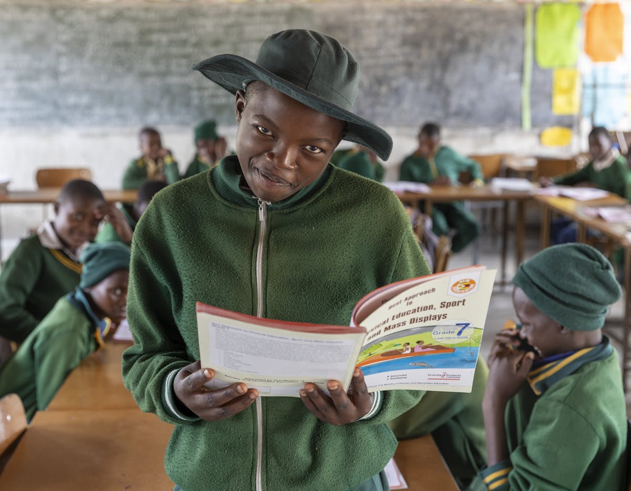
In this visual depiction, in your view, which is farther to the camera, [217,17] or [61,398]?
[217,17]

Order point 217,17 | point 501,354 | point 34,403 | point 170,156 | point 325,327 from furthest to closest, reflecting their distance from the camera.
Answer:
point 217,17 > point 170,156 > point 34,403 > point 501,354 > point 325,327

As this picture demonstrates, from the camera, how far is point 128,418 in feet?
5.33

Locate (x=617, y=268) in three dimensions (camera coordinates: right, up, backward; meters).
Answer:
(2.00, -0.15, -4.43)

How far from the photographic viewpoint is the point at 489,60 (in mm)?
6891

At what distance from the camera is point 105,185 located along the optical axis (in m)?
6.96

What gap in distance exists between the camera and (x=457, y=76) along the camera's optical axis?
22.7 ft

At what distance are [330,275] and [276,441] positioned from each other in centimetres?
23

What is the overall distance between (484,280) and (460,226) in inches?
189

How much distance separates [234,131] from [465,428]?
566cm

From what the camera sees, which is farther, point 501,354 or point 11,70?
point 11,70

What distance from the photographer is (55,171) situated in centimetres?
594

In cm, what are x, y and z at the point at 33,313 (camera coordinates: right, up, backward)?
(-120, -29, -285)

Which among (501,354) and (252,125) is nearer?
(252,125)

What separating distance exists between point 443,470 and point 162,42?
6.15m

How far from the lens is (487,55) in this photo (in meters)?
6.88

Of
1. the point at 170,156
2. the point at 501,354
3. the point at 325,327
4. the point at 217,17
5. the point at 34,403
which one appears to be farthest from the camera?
the point at 217,17

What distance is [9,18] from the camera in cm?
655

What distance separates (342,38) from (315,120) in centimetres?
634

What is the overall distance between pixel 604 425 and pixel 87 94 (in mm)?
6378

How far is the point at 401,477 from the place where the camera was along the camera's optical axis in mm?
1379

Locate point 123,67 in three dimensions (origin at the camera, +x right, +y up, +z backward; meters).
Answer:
(-1.94, 1.80, -6.75)

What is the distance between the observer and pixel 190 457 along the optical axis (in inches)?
35.5
